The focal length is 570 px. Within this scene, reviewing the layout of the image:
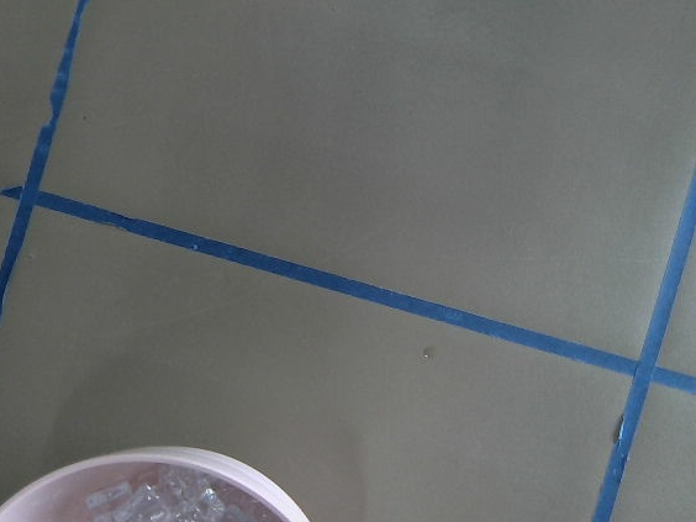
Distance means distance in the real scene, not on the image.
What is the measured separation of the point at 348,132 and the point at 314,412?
17.7 cm

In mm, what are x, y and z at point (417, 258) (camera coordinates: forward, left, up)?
(357, -43, 2)

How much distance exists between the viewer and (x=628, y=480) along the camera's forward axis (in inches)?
13.84

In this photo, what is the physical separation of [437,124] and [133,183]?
19.5cm

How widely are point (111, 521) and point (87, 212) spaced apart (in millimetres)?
186

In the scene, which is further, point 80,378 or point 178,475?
point 80,378

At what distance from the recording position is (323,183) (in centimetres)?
35.9

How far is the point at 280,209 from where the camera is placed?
0.359 metres

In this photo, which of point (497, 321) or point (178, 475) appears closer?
point (178, 475)

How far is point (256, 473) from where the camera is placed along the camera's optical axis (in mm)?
303

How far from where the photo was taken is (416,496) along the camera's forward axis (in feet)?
1.162

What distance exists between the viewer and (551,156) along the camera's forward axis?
1.166ft

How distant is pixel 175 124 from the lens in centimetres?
36.1

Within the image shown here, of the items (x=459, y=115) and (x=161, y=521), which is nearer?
(x=161, y=521)

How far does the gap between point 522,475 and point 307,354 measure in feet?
0.499

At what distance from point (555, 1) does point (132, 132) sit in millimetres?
278

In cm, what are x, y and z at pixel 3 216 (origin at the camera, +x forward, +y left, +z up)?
(36.4, 22.2, 2.9)

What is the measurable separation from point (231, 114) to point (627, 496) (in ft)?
1.122

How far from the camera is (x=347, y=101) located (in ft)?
1.178

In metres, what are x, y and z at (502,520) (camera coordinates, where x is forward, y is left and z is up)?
(0.353, -0.096, -0.160)

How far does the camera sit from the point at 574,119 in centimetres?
35.5
